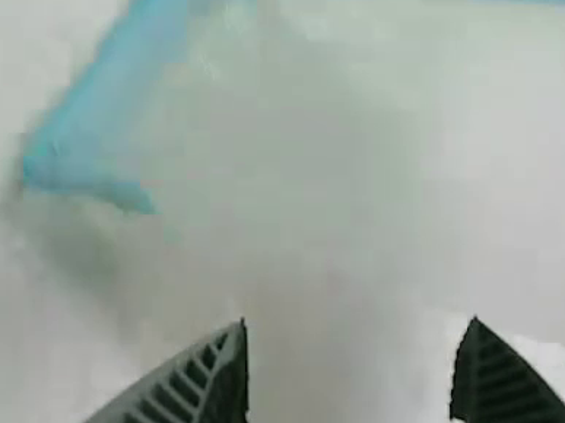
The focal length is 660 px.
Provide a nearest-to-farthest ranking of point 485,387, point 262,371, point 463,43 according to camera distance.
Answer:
point 485,387
point 262,371
point 463,43

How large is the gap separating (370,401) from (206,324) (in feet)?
0.22

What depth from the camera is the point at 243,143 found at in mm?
262

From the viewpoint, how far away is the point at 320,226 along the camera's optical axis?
0.25 meters

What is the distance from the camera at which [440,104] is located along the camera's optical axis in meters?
0.27

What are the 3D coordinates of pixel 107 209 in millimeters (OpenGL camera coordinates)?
(-69, 1, -258)

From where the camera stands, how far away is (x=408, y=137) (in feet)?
0.88

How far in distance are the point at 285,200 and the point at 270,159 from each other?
0.02m

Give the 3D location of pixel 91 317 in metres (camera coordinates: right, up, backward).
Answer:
(-0.071, -0.039, -0.245)

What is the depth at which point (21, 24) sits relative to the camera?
0.932ft

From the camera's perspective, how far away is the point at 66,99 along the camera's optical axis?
0.27 m

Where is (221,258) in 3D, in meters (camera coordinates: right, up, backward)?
(-0.023, -0.018, -0.252)

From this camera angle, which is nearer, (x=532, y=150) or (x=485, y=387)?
(x=485, y=387)

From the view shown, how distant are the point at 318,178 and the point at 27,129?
0.12 m

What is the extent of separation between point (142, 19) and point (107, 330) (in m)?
0.13

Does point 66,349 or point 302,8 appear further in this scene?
point 302,8

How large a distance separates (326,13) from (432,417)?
6.73 inches

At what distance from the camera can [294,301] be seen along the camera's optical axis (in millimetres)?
248

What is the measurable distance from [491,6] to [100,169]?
0.18 metres

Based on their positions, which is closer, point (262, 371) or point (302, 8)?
point (262, 371)

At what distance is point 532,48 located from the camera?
28.4cm

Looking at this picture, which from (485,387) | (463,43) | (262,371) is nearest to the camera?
(485,387)

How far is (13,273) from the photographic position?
0.819 ft
